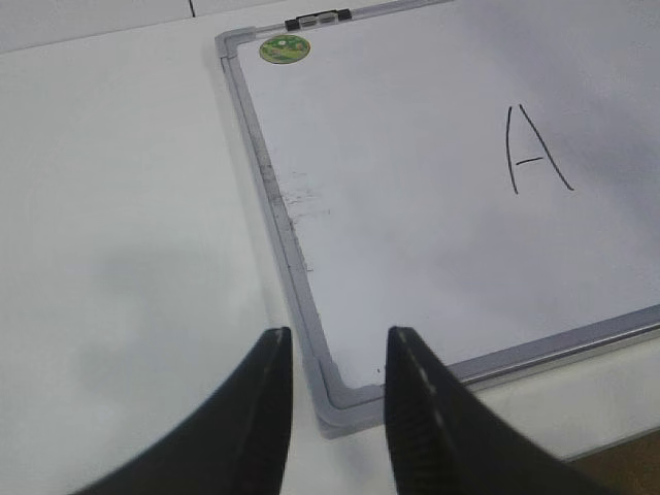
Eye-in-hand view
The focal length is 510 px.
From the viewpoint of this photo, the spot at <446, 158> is 437 mm away.
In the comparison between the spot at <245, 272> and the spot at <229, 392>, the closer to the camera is the spot at <229, 392>.
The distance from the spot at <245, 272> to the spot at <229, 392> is 292 mm.
